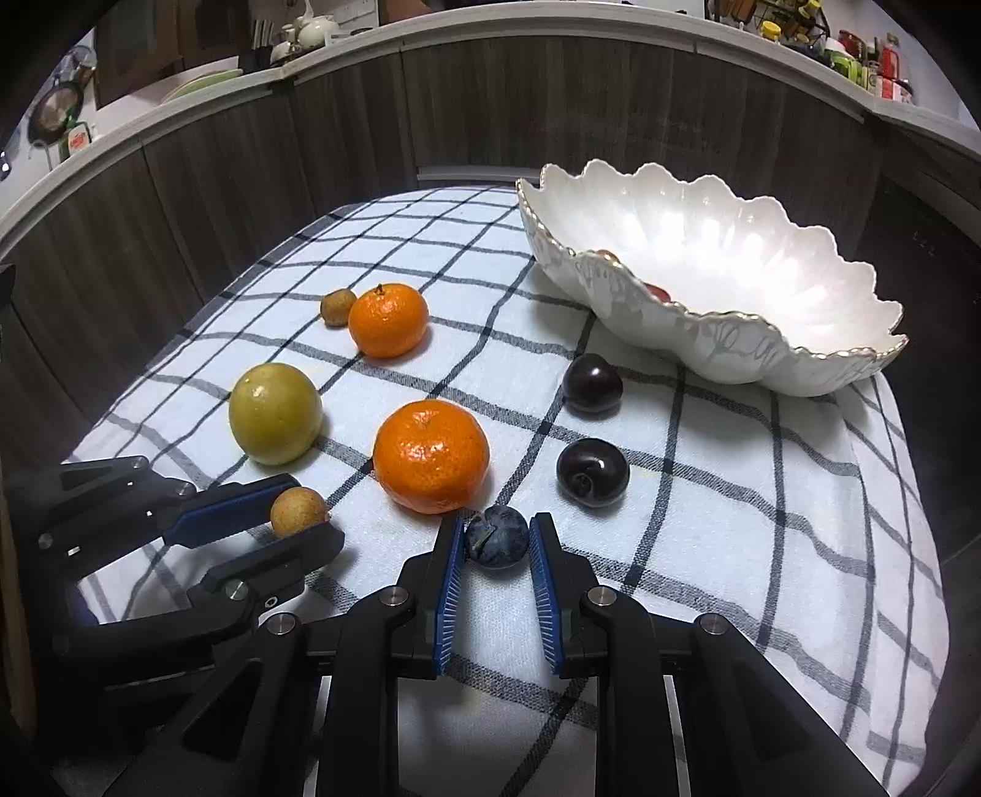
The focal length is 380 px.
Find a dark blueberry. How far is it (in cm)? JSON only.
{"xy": [498, 530], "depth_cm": 11.7}
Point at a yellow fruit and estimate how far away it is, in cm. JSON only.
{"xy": [274, 405], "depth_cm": 14.2}
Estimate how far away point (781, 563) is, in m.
0.116
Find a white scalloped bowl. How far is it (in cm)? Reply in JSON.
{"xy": [767, 305], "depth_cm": 23.0}
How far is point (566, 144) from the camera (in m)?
0.593
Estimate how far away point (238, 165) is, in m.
0.600
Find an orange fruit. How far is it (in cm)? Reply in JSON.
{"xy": [430, 455], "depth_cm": 12.7}
